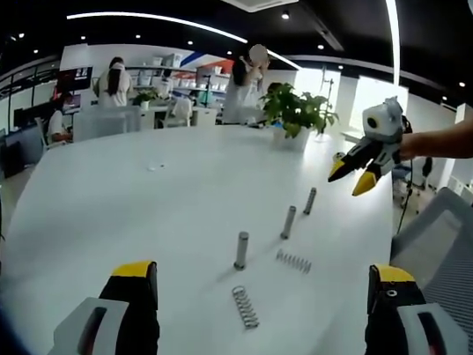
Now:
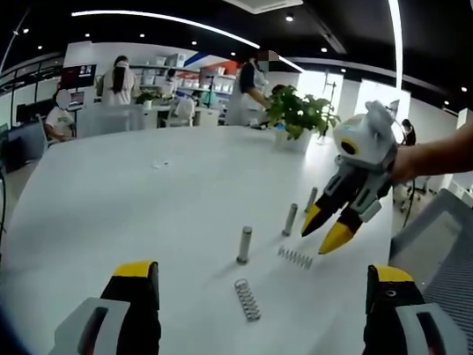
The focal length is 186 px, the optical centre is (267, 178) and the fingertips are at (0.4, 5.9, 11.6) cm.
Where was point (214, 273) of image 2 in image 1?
[211, 278]
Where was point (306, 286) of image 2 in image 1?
[304, 290]
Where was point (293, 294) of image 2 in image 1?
[292, 299]
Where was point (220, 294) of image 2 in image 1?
[218, 300]
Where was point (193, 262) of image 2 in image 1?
[190, 268]
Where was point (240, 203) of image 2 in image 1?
[237, 205]
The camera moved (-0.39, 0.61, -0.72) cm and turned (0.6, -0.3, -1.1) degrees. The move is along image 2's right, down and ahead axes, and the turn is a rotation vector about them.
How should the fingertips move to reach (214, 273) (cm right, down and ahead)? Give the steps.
In image 1: (211, 278)
Lens distortion: too large to triangulate
Depth by eye ≈ 20.3 cm
Right of the camera ≈ -6.6 cm
Down from the camera ≈ 11.7 cm
From the fingertips = (right, down, depth) - fingertips = (-6.6, 11.7, 20.3) - (0.4, 5.9, 11.6) = (-7.0, 5.8, 8.7) cm
Between the fingers? no
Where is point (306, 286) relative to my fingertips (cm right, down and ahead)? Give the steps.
In image 1: (304, 290)
Lens distortion: too large to triangulate
Depth by eye ≈ 20.6 cm
Right of the camera ≈ 4.9 cm
Down from the camera ≈ 13.8 cm
From the fingertips = (right, down, depth) - fingertips = (4.9, 13.8, 20.6) - (0.4, 5.9, 11.6) = (4.5, 7.9, 9.0) cm
Between the fingers? no
